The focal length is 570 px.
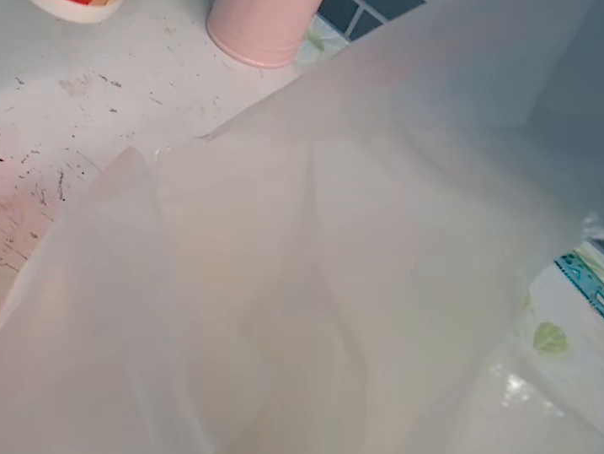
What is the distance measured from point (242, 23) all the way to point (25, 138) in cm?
23.5

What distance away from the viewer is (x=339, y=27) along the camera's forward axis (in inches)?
28.43

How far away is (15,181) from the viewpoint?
0.347 meters

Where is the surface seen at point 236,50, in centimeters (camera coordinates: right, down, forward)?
(-6.5, -15.2, 54.4)

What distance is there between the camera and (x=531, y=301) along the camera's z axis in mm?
521

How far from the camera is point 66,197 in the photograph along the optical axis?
1.182 ft

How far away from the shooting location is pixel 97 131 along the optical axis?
16.10 inches

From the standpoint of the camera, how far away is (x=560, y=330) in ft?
1.703

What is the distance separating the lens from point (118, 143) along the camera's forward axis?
1.349 feet

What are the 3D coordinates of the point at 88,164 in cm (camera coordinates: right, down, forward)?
(-15.2, -4.3, 38.7)

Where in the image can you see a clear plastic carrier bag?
[363, 285]

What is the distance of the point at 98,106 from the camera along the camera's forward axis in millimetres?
425
